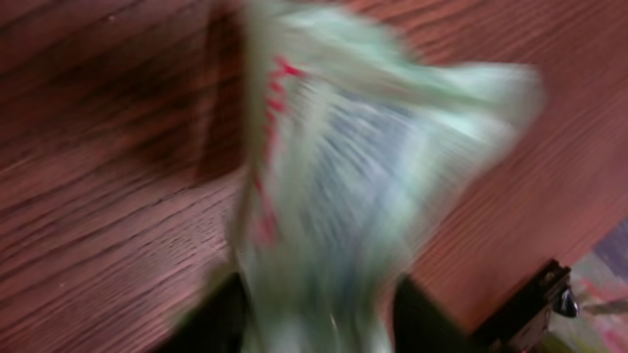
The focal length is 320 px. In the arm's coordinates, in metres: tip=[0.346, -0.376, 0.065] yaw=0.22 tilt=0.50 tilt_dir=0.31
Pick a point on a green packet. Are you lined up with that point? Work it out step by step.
Green packet: at (380, 127)
Going straight down, the gripper lands at: (245, 198)
Error right in the picture ≈ 0.073 m
Error up in the picture ≈ 0.027 m
Picture right, in the arm's axes = (cos(yaw), sin(yaw)) = (cos(0.22), sin(0.22)) = (0.976, 0.218)
Picture up, in the arm's axes = (-sin(yaw), cos(yaw)) = (-0.218, 0.976)
Move = error right * picture right + error up * picture up = 0.073 * (0.976, 0.218) + 0.027 * (-0.218, 0.976) = (0.065, 0.042) m
Goal = tip + move = (0.346, -0.376) + (0.065, 0.042) = (0.411, -0.334) m
Distance to move = sqrt(0.065^2 + 0.042^2) = 0.077 m
Lined up (within 0.02 m)? 0.077 >= 0.02, so no
